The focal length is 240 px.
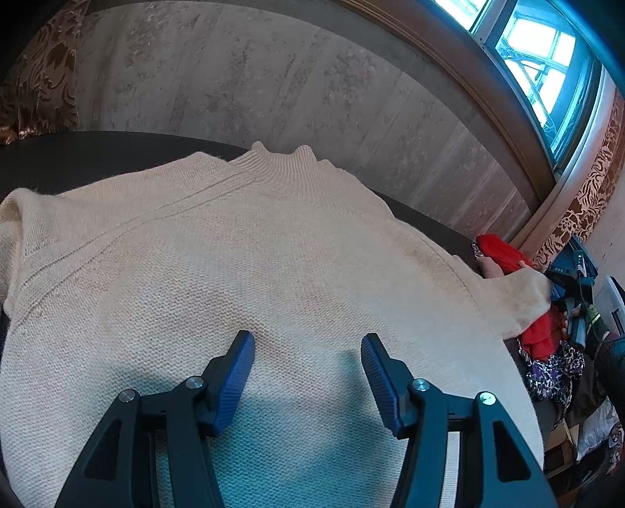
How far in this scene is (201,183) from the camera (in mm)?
189

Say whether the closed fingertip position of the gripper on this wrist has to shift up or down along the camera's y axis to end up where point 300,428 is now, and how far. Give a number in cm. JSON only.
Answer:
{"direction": "down", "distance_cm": 4.0}

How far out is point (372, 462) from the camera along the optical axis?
0.088 metres

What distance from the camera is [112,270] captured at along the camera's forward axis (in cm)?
10.3

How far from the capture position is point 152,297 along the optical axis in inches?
4.21

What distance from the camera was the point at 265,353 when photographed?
0.116 metres

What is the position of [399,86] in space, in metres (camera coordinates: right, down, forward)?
(0.171, -0.343, 0.331)

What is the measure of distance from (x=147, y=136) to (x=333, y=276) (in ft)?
1.218

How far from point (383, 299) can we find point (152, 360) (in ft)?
0.557

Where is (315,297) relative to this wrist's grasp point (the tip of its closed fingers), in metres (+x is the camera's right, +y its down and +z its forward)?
(0.005, -0.016, 0.030)

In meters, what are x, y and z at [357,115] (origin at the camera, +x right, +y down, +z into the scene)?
(0.091, -0.283, 0.374)

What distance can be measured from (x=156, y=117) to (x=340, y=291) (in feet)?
1.386

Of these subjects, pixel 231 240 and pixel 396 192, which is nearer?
pixel 231 240

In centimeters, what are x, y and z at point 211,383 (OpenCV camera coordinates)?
(-3.4, 4.0, 7.4)

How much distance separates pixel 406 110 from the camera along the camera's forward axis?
0.370m

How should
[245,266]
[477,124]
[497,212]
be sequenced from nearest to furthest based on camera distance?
[245,266] → [477,124] → [497,212]

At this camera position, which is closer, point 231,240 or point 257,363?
point 257,363

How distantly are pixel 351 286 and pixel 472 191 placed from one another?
1.985 ft

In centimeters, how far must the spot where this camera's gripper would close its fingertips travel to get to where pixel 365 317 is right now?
5.4

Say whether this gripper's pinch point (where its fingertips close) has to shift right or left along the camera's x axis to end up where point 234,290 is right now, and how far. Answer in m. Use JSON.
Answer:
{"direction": "left", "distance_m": 0.042}

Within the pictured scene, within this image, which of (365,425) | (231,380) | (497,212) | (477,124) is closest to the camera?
(231,380)

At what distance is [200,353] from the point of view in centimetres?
10.2

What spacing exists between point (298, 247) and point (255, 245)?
0.037m

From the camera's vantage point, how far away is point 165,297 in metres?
0.111

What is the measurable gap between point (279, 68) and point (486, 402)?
456 mm

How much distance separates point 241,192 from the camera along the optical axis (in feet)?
0.678
